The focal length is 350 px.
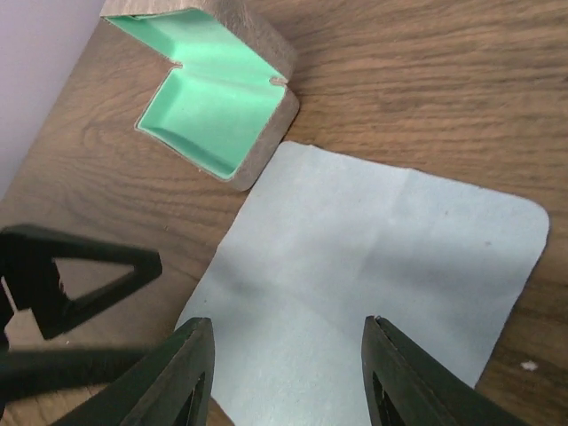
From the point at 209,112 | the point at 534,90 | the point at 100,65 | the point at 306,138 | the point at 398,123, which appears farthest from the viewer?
the point at 100,65

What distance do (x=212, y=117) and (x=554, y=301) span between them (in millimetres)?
228

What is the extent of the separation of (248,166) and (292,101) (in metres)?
0.04

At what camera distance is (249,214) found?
0.20m

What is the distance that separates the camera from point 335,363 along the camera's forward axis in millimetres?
138

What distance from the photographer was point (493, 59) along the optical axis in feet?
0.48

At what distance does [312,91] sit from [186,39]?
0.11 m

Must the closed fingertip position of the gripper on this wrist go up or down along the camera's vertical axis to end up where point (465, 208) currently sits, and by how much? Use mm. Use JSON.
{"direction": "up", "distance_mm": 36}

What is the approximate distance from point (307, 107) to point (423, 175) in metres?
0.09

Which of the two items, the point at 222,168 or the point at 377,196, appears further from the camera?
the point at 222,168

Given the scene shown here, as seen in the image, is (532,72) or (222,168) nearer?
(532,72)

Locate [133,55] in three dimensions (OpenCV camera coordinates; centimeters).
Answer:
(-18.7, -19.8, 43.1)

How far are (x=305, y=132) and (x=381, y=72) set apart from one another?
0.05m

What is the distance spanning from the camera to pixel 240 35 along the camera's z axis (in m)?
0.16

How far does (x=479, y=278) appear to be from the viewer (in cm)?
11.9

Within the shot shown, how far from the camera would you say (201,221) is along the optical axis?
22.3 cm

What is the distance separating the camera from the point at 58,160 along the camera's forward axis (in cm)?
45.9

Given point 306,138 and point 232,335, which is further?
point 306,138

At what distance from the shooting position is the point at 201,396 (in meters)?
0.09

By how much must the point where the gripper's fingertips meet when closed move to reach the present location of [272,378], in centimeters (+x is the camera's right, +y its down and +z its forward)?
(-0.6, 3.9, 5.7)

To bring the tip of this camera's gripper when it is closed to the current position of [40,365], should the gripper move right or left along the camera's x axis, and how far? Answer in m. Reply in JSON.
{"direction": "left", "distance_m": 0.073}

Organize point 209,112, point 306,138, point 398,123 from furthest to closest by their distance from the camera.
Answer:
point 209,112 → point 306,138 → point 398,123

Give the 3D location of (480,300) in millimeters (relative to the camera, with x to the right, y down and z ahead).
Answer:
(67, 30, 116)

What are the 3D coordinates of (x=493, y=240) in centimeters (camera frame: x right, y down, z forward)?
(7.4, 1.0, 12.1)

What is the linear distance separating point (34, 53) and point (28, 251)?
1.958ft

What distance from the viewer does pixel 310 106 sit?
0.20m

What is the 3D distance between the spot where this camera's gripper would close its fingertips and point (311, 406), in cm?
6.1
